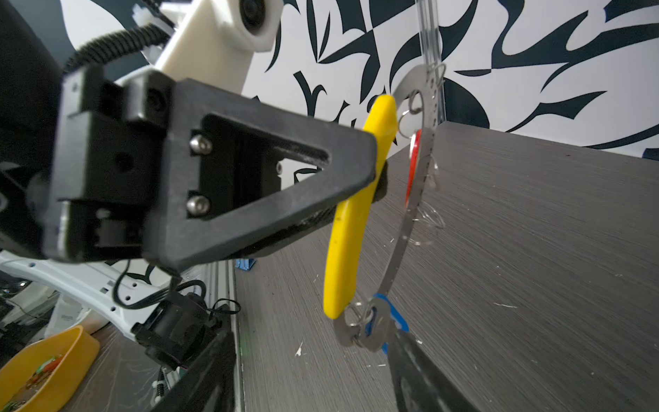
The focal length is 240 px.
What is the Euclidean distance between the spot at x=438, y=402 and the spot at x=178, y=299 in mm? Roughly is fine. Number only. -> 382
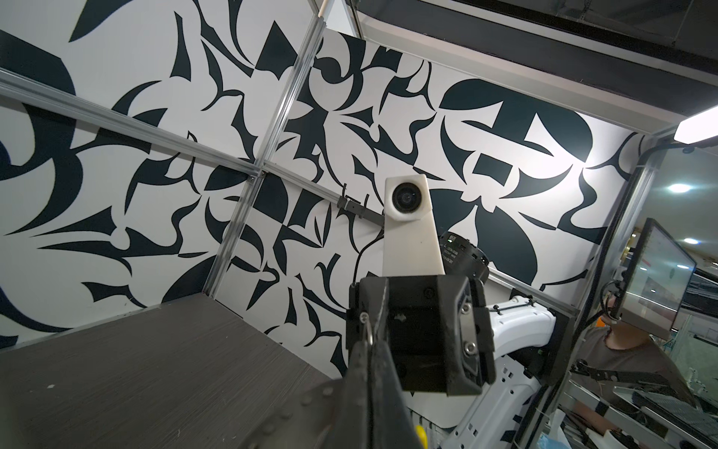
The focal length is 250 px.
What is the Euclidean distance between the spot at x=256, y=356 and the spot at x=101, y=341 in mm? Roughly is fine. Number only. -> 312
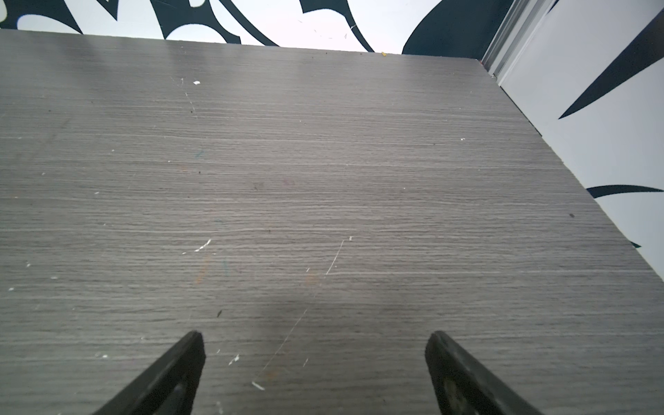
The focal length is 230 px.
What is the Euclidean distance between the spot at x=141, y=110 and the spot at x=315, y=314 in mm? Roughly is fine. Number only. -> 268
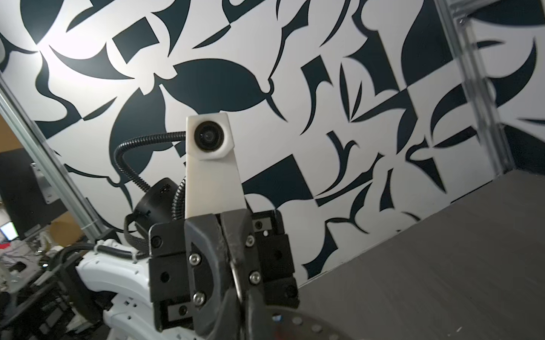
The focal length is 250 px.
What is the Euclidean distance between the spot at x=66, y=117 and the spot at x=143, y=173 in mm? Roughly is fine. Number only. -> 227
